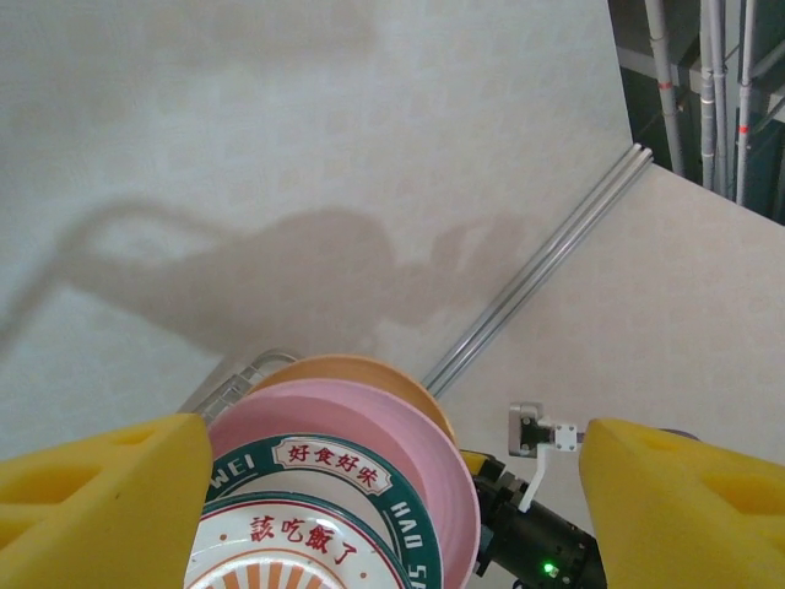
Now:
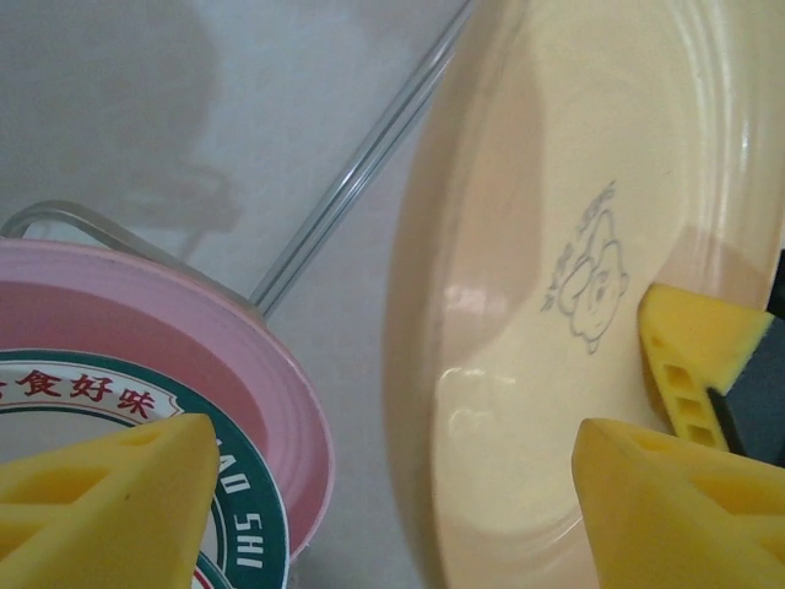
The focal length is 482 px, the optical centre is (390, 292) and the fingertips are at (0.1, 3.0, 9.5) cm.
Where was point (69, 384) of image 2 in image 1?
[337, 458]
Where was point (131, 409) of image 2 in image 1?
[363, 480]
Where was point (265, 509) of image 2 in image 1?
[430, 565]
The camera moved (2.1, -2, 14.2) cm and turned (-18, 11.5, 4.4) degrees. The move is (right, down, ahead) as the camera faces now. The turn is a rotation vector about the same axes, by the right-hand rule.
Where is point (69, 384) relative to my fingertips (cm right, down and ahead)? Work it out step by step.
Match in image 1: (337, 458)
Lens distortion: small
Without the rotation = (337, 458) rotated by (18, -11.5, -4.4) degrees = (248, 311)
Disparity in x = 248 - 69 = 179 px
Pixels from centre = 248 - 390 = -142 px
Depth = (focal length · move right - pixels from centre · move ahead) / disparity = (482 · 2.1 - (-142) · 14.2) / 179 = (1012.2 - (-2016.4)) / 179 = 3028.6 / 179 = 16.9 cm
Right of the camera ≈ -11.4 cm
Down from the camera ≈ 3.3 cm
Offset = (right, down, depth) - fingertips = (-11.4, 3.3, 16.9) - (0.1, 3.0, 9.5) = (-11.5, 0.3, 7.4) cm
Would closing now pinch that exact spot? no
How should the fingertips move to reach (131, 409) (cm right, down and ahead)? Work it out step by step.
Match in image 1: (363, 480)
Lens distortion: small
Without the rotation = (363, 480) rotated by (18, -11.5, -4.4) degrees = (277, 327)
Disparity in x = 277 - 131 = 146 px
Pixels from centre = 277 - 390 = -113 px
Depth = (focal length · move right - pixels from centre · move ahead) / disparity = (482 · 2.1 - (-113) · 14.2) / 146 = (1012.2 - (-1604.6)) / 146 = 2616.8 / 146 = 17.9 cm
Right of the camera = (x - centre x) · depth / focal length = (131 - 390) · 17.9 / 482 = -9.6 cm
Down from the camera = (y - centre y) · depth / focal length = (409 - 292) · 17.9 / 482 = 4.3 cm
Offset = (right, down, depth) - fingertips = (-9.6, 4.3, 17.9) - (0.1, 3.0, 9.5) = (-9.7, 1.3, 8.4) cm
Would closing now pinch that exact spot? no
